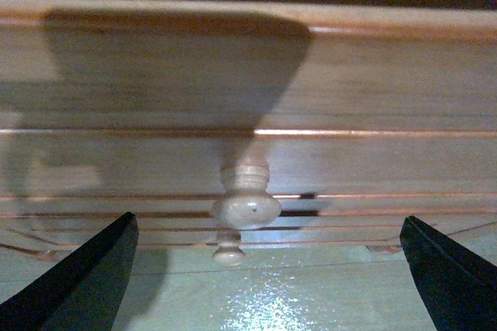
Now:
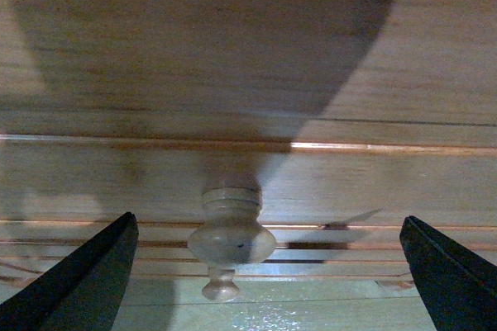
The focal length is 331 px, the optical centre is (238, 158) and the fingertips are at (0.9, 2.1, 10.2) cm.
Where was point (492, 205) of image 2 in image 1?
[457, 176]
